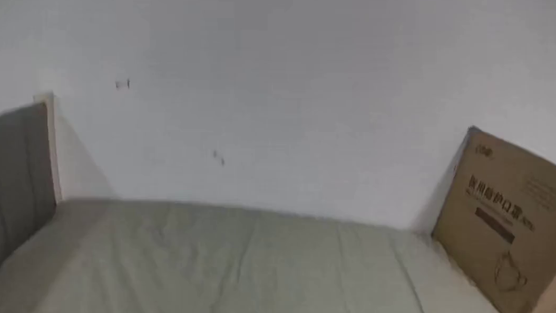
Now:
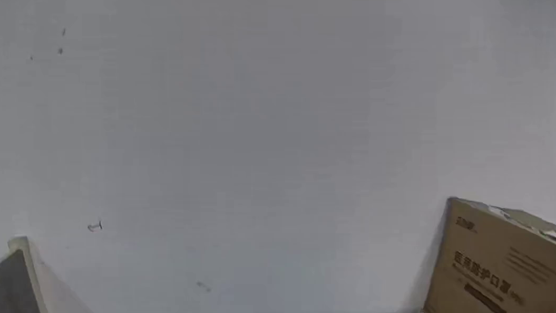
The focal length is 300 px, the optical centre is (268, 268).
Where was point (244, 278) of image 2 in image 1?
[260, 154]
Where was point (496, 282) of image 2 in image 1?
[508, 206]
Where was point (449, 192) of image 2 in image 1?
[471, 123]
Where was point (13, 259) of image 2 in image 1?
[36, 107]
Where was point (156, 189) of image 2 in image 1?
[190, 54]
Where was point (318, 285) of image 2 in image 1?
[332, 177]
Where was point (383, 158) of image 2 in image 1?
[411, 68]
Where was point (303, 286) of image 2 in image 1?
[317, 175]
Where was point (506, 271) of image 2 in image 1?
[518, 197]
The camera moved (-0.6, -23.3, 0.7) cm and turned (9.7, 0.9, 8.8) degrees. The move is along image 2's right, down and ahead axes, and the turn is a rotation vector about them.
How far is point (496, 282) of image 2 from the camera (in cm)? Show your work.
Same point in image 1: (508, 206)
Lens distortion: too large to triangulate
Depth ~ 81.6 cm
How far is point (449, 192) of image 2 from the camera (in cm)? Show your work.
Same point in image 1: (471, 123)
Lens distortion: too large to triangulate
Depth ~ 100.2 cm
